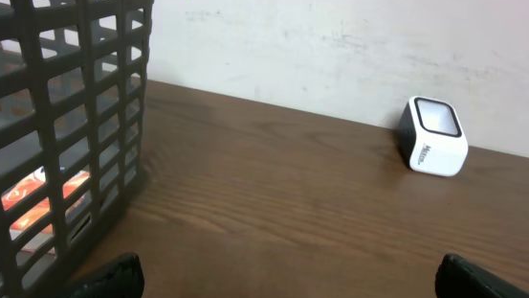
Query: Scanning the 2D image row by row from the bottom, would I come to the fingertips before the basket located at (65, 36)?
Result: Yes.
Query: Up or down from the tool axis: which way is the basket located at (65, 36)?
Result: It's up in the gripper's frame.
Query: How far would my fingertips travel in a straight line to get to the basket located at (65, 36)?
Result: Around 331 millimetres to the basket.
